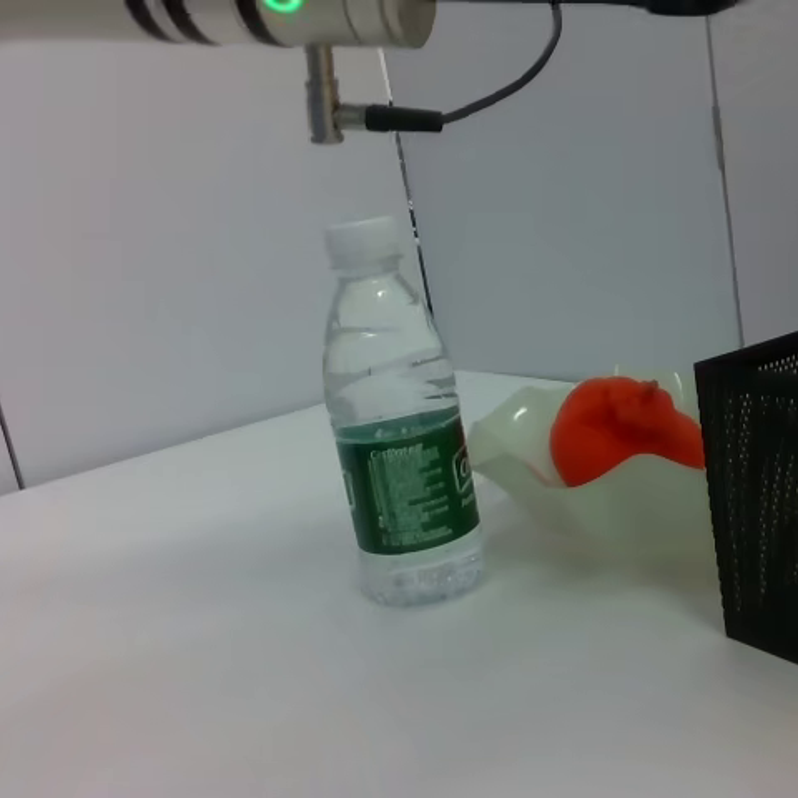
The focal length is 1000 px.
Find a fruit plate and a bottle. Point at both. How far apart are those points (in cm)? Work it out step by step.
Fruit plate: pixel (645, 511), depth ~ 45.2 cm
Bottle: pixel (386, 369), depth ~ 44.5 cm
Gap across the image ~ 13.2 cm
Depth gap = 45.2 - 44.5 = 0.7 cm
Straight-line distance = sqrt(gap across the image**2 + depth gap**2) = sqrt(13.2**2 + 0.7**2) = 13.2 cm
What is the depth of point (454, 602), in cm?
46.6
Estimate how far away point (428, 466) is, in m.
0.45
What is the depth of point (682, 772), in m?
0.31
